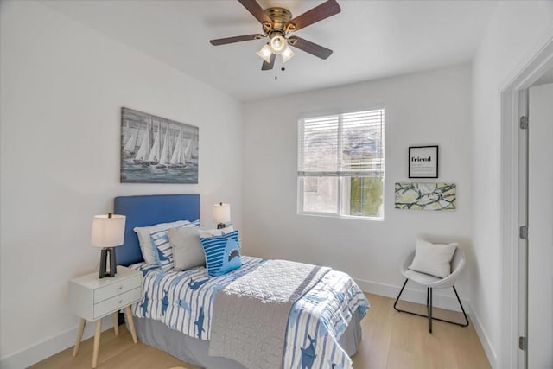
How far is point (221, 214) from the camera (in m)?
3.272
